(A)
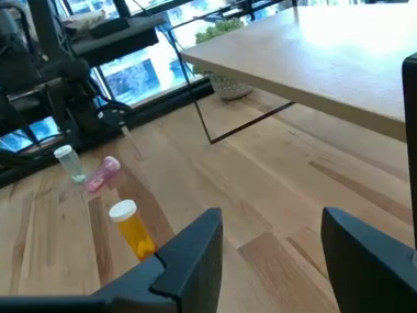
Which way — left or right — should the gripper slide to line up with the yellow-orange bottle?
left
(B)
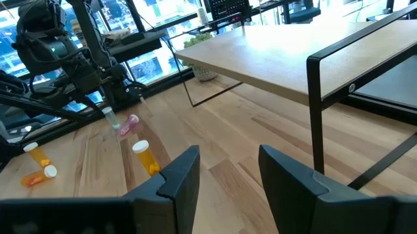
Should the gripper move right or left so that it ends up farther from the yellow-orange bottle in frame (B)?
right
